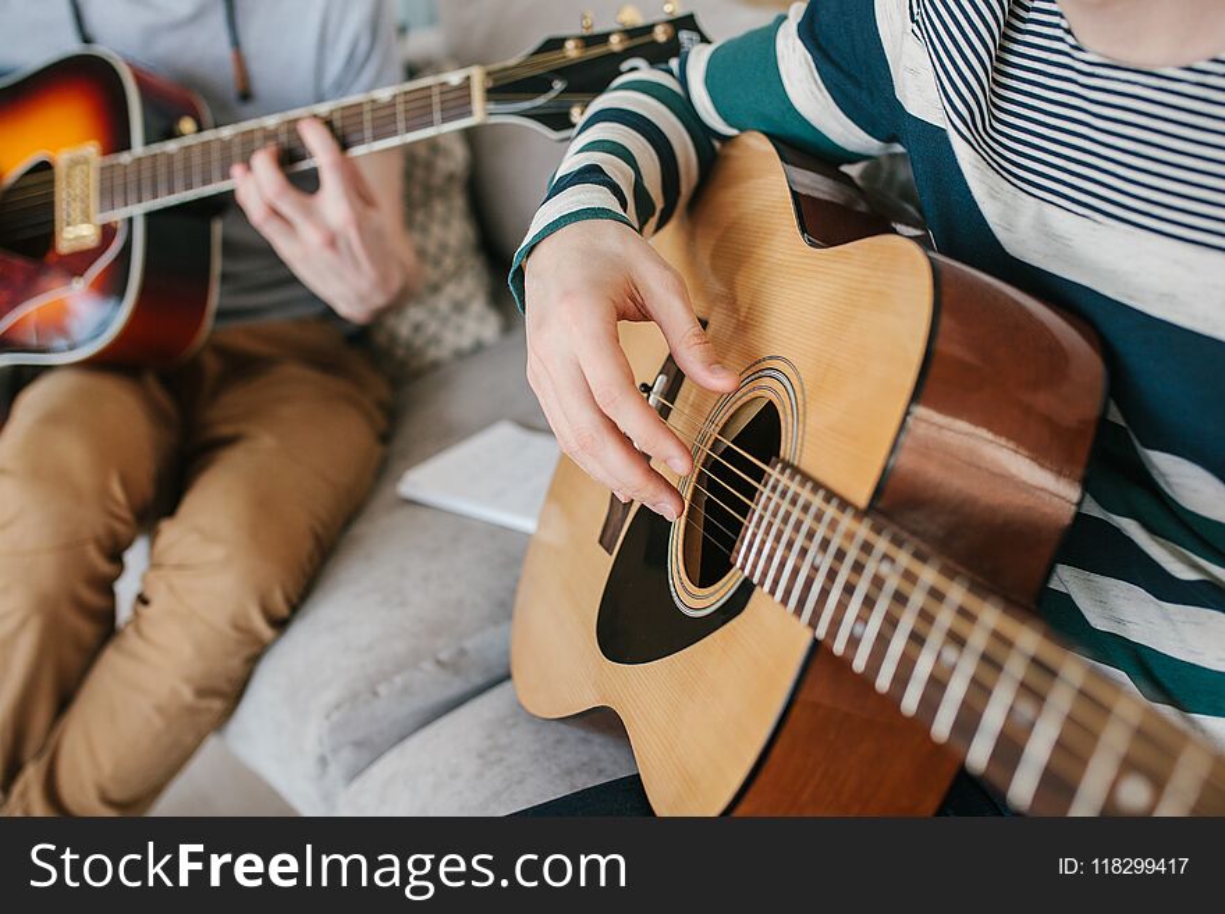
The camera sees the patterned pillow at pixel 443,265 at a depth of 148.9 centimeters.
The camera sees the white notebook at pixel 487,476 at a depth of 125.1 centimeters.
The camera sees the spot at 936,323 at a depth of 71.1 centimeters.
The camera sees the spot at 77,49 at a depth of 131.4 centimeters.
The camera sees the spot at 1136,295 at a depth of 73.7 centimeters.
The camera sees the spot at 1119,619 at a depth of 77.7 centimeters.
